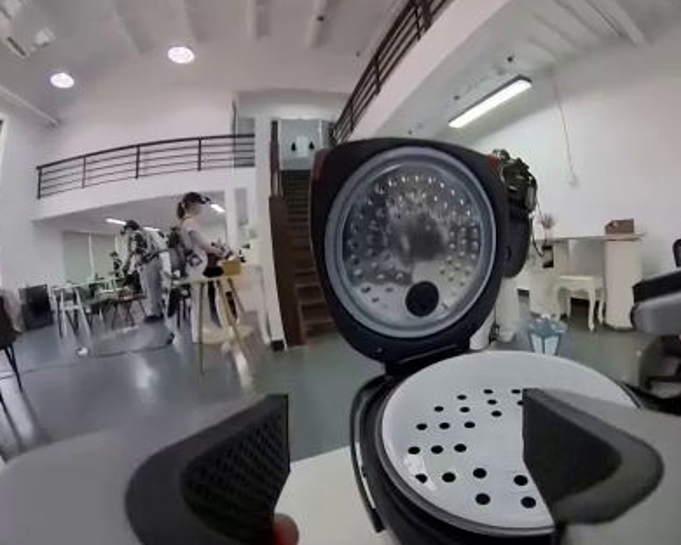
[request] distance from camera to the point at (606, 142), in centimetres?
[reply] 137.8
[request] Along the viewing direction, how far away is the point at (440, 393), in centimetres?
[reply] 27.8
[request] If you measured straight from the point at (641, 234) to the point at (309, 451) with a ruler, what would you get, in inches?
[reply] 99.1
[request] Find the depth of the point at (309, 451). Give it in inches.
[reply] 44.8
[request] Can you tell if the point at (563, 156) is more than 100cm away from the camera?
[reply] Yes.
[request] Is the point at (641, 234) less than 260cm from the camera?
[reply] Yes.
